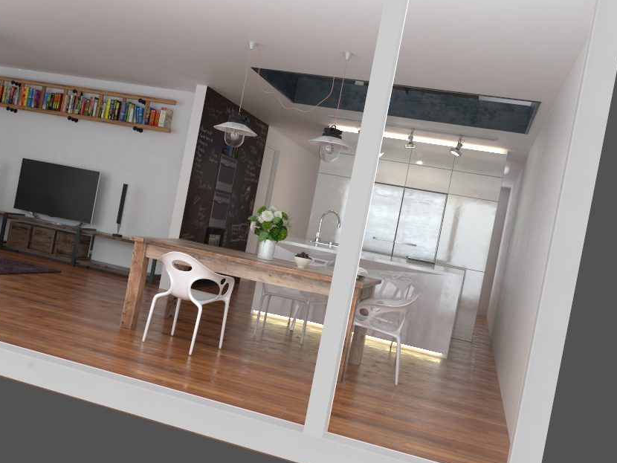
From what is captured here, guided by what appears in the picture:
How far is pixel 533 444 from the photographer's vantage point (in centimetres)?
277

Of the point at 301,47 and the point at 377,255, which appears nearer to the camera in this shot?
the point at 301,47

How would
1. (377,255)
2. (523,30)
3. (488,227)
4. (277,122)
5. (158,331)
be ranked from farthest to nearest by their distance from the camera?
(277,122), (488,227), (377,255), (158,331), (523,30)

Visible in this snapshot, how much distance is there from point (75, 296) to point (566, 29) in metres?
4.73

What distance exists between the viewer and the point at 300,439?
3004mm

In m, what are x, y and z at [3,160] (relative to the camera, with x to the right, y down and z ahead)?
(-4.32, -1.01, 9.20)

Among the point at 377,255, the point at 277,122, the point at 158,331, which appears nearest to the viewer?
the point at 158,331

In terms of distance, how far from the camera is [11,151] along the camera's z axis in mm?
9171

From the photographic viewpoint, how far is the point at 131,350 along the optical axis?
4.51 meters

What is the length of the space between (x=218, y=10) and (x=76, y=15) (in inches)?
64.9

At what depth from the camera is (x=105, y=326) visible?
5.13m

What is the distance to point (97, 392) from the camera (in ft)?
10.7

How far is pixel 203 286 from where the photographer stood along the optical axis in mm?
8895

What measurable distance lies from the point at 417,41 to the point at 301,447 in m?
3.01

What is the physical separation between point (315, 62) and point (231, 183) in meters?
3.63

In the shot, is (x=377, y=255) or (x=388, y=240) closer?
(x=377, y=255)

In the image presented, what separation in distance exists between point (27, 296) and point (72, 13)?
2508mm

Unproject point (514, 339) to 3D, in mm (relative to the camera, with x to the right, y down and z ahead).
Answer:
(1600, 837, 5178)

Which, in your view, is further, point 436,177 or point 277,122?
point 277,122

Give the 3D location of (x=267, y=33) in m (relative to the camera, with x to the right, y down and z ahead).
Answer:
(-0.32, -1.56, 5.20)

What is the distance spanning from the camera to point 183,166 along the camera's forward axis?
793cm

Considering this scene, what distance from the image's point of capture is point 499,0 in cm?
372

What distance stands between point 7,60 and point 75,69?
1056 mm
